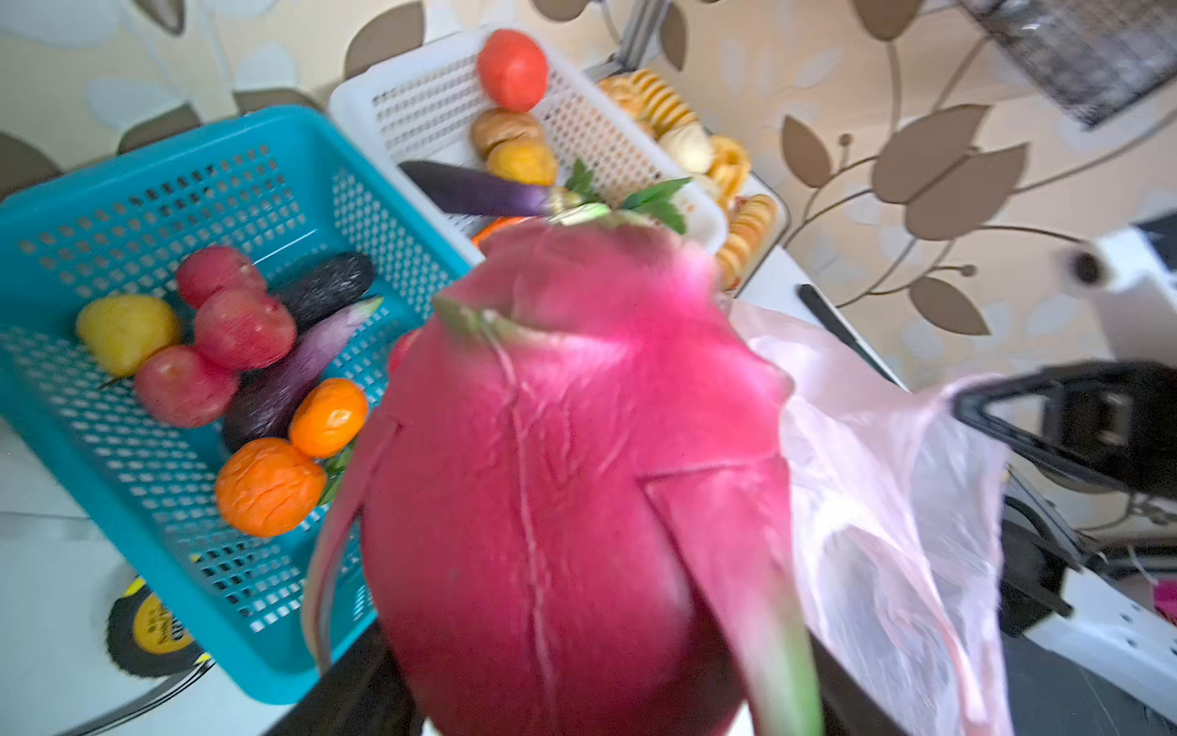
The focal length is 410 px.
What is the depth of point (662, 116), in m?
0.60
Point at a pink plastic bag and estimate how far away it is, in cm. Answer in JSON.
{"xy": [897, 476], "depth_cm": 25.3}
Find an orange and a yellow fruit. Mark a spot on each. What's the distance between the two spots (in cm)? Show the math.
Orange: at (271, 481), depth ≈ 28.1 cm
Yellow fruit: at (129, 325), depth ≈ 30.0 cm
Difference across the image ≈ 15.7 cm
Depth difference = 30.0 - 28.1 = 1.9 cm
Straight-line distance = √(difference across the image² + depth difference²) = √(15.7² + 1.9²) = 15.8 cm
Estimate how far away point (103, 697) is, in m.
0.27
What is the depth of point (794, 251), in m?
0.70
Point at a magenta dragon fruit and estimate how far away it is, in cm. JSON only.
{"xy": [566, 492], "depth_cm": 5.9}
